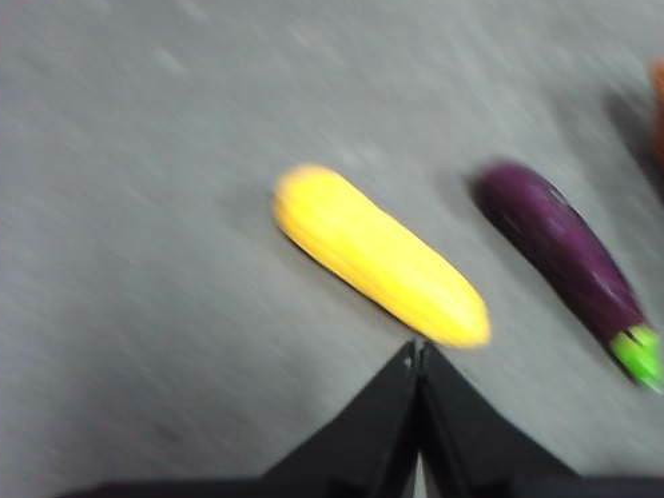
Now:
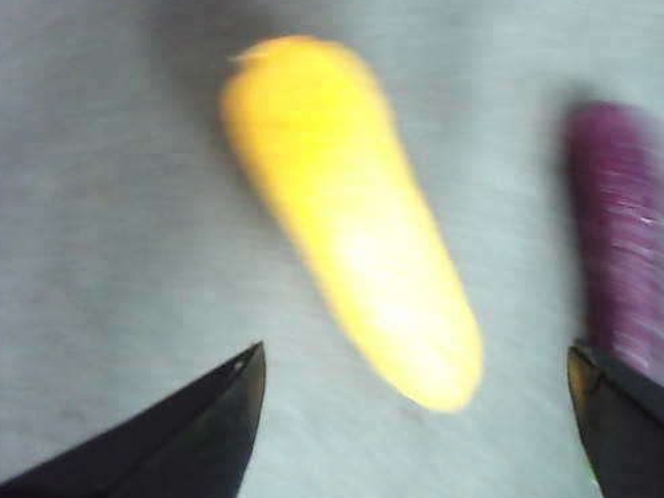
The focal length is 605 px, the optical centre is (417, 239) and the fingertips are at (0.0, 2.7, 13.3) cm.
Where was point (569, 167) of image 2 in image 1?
[492, 201]
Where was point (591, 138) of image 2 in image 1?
[502, 174]
